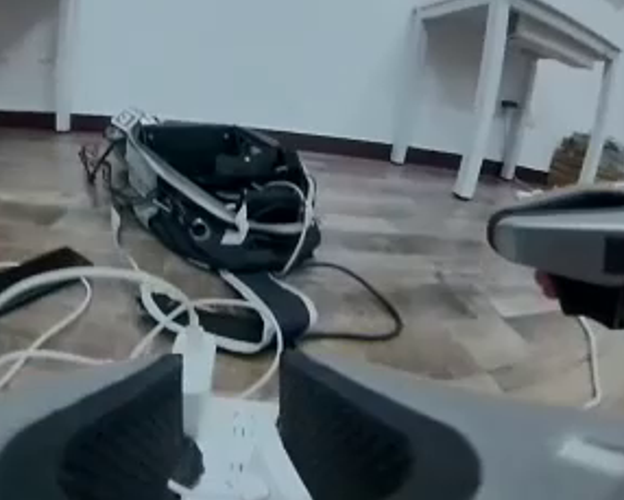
1. The upright white charger at (197, 376) or the surface at (162, 426), which one's closer?
surface at (162, 426)
2. How far apart are the strip at (241, 472) and the upright white charger at (197, 376) in real space, point to point? Answer in centimetres. Number only.
7.8
3. Say whether the surface at (330, 315) sits closer to the lens than the strip at (241, 472) does.
no
4. Kindly provide the distance between the surface at (153, 129) and the surface at (162, 426). Answer in centimetres. Number only.
70.0
